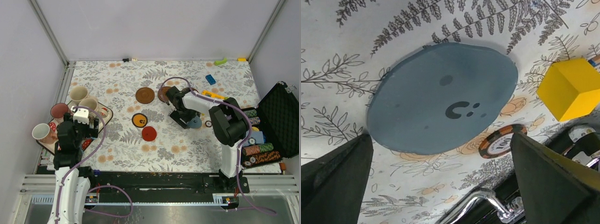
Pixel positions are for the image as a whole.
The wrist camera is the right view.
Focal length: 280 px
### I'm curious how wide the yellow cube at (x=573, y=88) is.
about 3.5 centimeters

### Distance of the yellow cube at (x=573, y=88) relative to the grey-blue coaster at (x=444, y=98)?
about 7.0 centimeters

